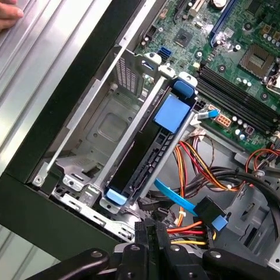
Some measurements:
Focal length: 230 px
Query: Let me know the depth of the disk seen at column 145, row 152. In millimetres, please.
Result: About 197 mm
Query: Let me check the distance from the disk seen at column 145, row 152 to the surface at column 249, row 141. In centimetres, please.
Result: About 21.5 cm
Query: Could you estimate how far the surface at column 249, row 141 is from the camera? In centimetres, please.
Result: About 34.3 cm
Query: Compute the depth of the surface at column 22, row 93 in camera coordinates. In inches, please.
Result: About 13.6 in
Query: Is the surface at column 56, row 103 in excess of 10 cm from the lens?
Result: Yes
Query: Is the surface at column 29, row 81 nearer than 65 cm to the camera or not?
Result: Yes
